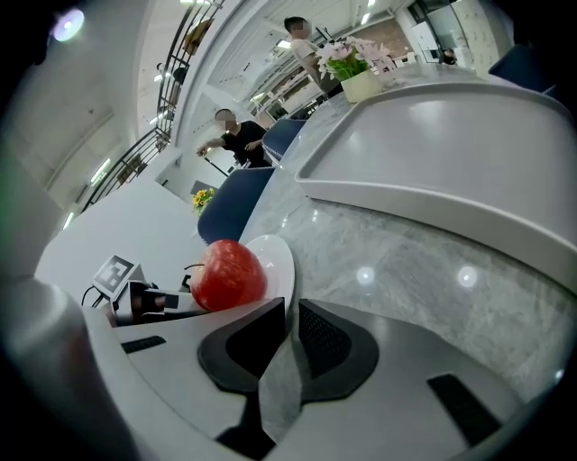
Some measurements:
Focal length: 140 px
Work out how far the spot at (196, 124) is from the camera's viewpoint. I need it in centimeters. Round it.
about 289 cm
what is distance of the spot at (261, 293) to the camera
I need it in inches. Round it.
about 6 in
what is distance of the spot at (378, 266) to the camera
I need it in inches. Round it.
about 4 in
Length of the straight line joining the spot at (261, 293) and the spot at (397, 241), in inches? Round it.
about 5 in
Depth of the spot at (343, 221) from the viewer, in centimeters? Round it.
about 13 cm
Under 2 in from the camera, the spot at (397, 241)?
no
